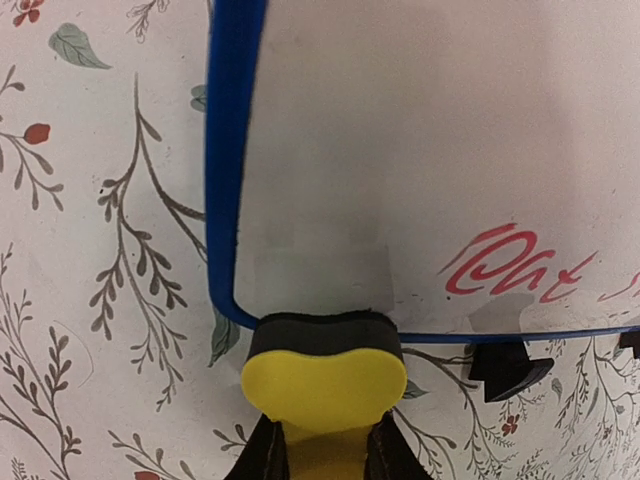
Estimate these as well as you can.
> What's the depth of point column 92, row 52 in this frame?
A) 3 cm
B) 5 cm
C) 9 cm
C) 9 cm
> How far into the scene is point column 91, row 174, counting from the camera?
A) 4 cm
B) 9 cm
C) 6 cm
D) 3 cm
B) 9 cm
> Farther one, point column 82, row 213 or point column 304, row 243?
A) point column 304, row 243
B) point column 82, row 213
B) point column 82, row 213
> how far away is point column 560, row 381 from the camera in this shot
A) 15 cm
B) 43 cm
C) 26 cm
A) 15 cm
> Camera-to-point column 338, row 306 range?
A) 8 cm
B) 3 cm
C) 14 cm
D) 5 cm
A) 8 cm
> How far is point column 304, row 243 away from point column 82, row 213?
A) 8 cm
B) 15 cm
A) 8 cm
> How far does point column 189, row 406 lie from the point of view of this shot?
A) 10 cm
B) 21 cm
A) 10 cm
